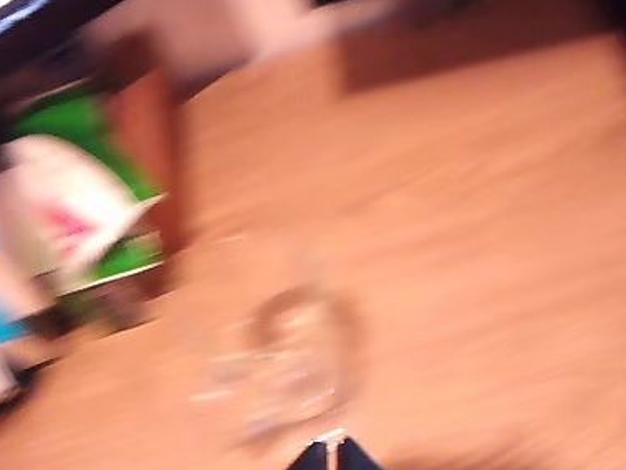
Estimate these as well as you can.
Pick the farther one: the spot at column 356, row 250 or the spot at column 328, row 91. -> spot at column 328, row 91
If you measured straight from the spot at column 462, row 14 to the spot at column 386, row 156 with a ruler, what would you get, in centimetres? Just the number. -> 14.1
Does the spot at column 386, row 156 lie beyond 40 cm of the camera? (Y/N) -> Y
Give me the depth of the spot at column 570, row 333. (in centimetres) Just the number. -> 38.2
Guess how far the spot at column 388, row 364 is from the lens. (in centimetres) Just the number. -> 39.6
Estimate how far from the lens the spot at column 462, row 14 is. (in centimetres) Just the number. -> 55.8
